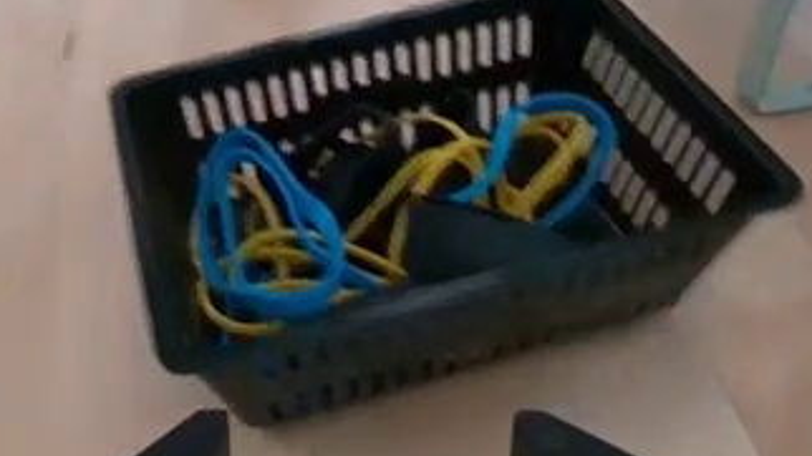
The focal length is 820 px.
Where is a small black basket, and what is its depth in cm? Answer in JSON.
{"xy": [513, 44], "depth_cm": 26.5}
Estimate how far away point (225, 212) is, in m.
0.244
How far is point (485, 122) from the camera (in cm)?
27.6
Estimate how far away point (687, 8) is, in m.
0.333
